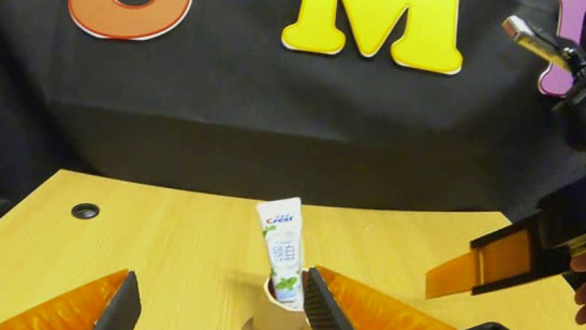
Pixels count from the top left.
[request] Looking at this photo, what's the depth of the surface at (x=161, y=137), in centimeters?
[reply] ~63.2 centimetres
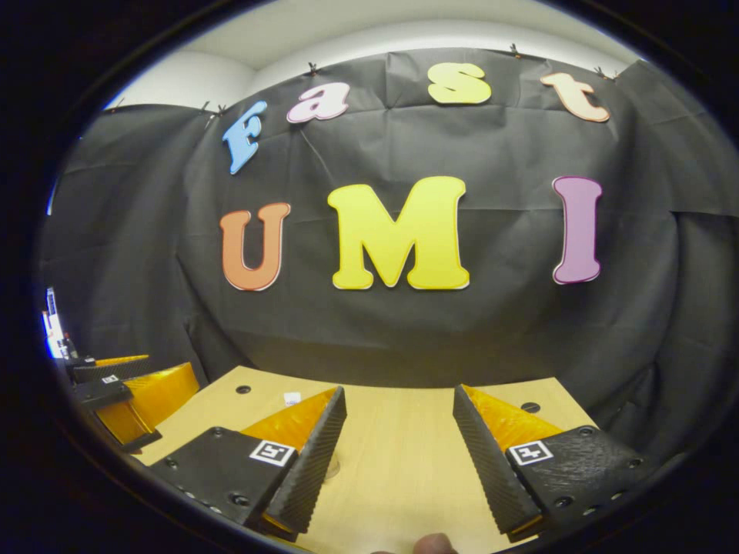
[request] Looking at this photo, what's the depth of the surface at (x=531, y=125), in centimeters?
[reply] ~46.1 centimetres
